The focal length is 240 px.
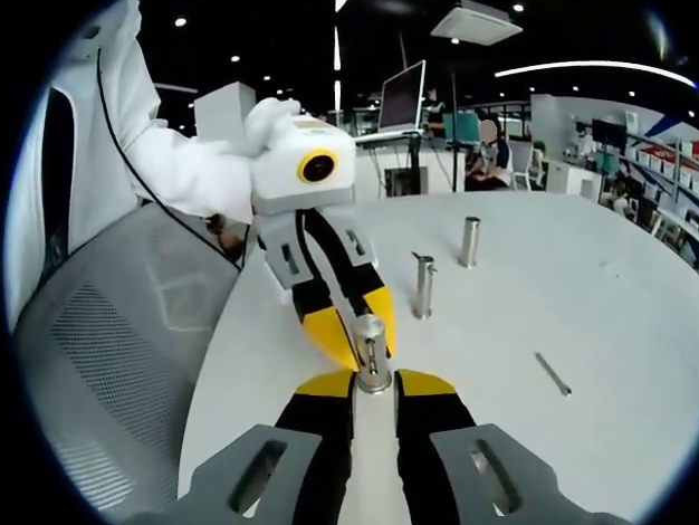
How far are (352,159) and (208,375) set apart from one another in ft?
0.746

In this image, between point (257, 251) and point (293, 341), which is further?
point (257, 251)

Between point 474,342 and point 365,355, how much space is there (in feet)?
0.371

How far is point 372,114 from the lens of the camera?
4434mm

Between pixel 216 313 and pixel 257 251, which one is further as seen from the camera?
pixel 257 251

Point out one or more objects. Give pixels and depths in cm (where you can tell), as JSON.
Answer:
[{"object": "short upright metal pin", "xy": [371, 349], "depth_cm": 12.7}, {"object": "loose cotter pin", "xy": [552, 372], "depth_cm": 12.8}, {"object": "grey mesh chair", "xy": [115, 328]}]

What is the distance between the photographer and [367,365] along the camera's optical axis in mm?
137

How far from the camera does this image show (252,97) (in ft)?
13.125

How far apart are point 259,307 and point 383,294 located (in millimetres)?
167

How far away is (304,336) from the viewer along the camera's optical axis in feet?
0.715

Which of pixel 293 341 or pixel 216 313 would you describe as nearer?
pixel 293 341

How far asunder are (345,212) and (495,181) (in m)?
2.314

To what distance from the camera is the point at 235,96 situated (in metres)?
3.433

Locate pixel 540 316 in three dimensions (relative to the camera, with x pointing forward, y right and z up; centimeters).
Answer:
(18.4, 20.0, -5.7)

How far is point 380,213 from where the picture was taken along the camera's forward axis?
497mm

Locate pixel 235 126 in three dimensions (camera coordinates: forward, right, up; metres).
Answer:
(3.764, -2.320, 2.696)

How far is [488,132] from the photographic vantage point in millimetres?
1603

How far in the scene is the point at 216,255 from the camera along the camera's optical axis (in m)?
0.318
